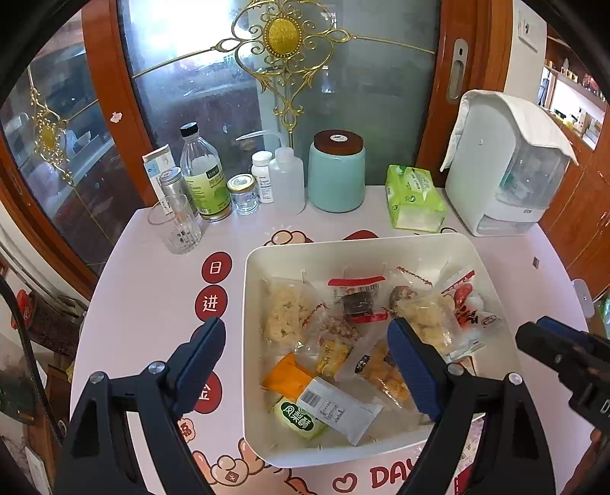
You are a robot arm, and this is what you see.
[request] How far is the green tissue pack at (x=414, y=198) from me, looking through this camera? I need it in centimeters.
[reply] about 36.9 centimeters
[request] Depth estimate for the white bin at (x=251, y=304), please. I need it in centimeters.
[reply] about 25.8 centimeters
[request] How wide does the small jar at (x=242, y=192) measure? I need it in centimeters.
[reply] about 5.1 centimeters
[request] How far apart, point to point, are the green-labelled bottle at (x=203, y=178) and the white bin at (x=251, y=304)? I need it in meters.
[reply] about 0.245 meters
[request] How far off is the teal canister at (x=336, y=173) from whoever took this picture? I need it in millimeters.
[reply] about 376 millimeters
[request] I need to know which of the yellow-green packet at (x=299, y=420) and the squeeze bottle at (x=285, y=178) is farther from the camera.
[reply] the squeeze bottle
